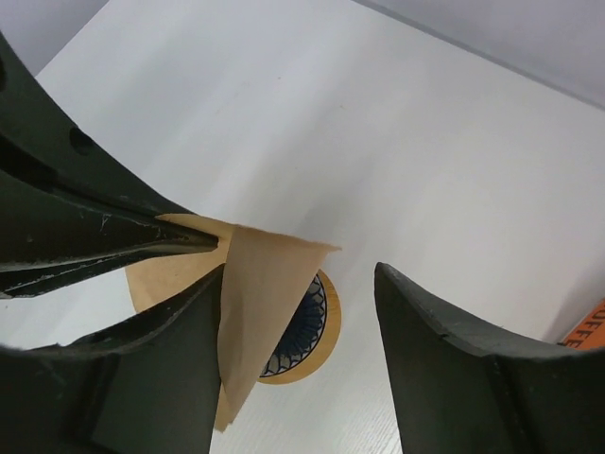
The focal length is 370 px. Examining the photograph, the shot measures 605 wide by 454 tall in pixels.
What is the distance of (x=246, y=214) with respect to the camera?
0.488 metres

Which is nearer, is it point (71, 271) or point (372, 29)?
point (71, 271)

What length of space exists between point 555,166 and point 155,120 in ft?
1.823

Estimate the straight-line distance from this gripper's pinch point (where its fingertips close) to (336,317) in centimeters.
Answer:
21.0

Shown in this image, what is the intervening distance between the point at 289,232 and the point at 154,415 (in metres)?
0.407

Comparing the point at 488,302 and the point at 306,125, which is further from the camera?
the point at 306,125

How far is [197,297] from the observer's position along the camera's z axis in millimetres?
103

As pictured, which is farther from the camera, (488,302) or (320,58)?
(320,58)

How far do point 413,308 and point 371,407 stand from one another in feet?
1.198

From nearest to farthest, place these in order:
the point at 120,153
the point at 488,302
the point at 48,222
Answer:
1. the point at 48,222
2. the point at 488,302
3. the point at 120,153

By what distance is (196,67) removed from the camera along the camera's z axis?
56.4 centimetres

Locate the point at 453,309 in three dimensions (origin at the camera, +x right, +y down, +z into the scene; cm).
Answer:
(3.8, 2.0, 9.4)

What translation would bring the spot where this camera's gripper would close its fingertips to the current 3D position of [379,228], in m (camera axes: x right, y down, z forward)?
(0.093, -0.019, 0.319)

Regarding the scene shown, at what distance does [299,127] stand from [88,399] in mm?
498

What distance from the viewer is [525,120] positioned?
49.7 cm

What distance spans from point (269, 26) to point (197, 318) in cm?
59.0

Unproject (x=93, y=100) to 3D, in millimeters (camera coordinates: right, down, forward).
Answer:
(-327, -198, 560)

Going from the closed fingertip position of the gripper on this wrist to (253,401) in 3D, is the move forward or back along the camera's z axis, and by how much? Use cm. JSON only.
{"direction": "forward", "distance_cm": 27.2}

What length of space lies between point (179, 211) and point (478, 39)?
0.551m

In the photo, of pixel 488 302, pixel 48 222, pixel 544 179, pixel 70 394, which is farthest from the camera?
pixel 544 179

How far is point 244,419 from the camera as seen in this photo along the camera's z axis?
41.6 cm

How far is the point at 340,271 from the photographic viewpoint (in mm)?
456

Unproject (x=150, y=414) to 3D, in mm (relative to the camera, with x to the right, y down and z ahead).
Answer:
(-29, 35, 68)

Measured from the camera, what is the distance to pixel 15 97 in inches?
3.47

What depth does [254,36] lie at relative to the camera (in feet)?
1.880

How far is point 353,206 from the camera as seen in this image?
0.479 metres

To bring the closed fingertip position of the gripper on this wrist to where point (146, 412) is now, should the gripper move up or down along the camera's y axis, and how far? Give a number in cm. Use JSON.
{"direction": "down", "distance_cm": 1.7}
